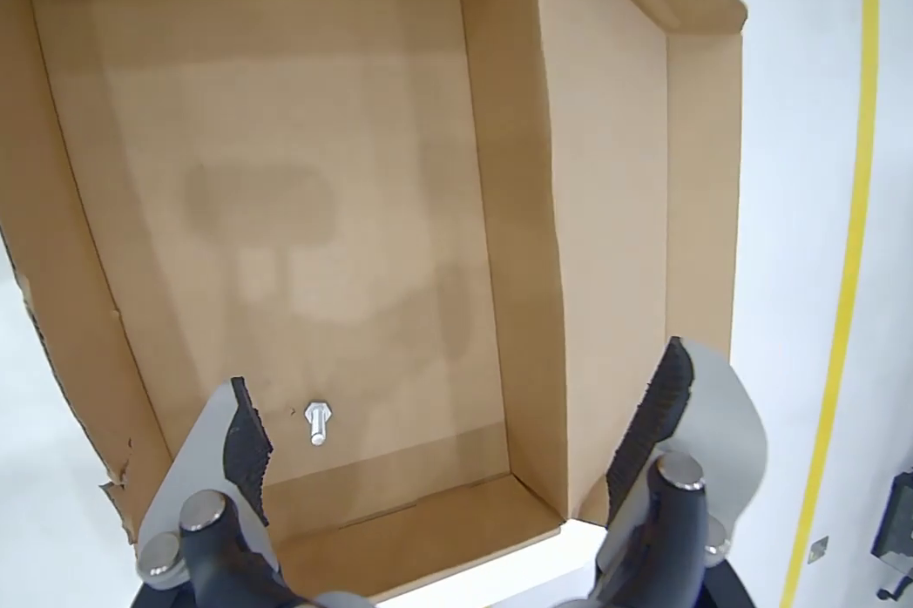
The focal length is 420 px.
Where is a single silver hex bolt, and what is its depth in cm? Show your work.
Pixel: (315, 422)
Opposite edges: (318, 401), (318, 445)
Apparent span = 445 − 401 = 44 px
Actual span ≈ 2.7 cm
Distance = focal length × actual span ÷ apparent span = 420 × 2.7 ÷ 44 = 25.8 cm
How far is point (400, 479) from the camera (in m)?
0.280
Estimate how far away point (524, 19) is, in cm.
18.3
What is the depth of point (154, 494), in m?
0.206
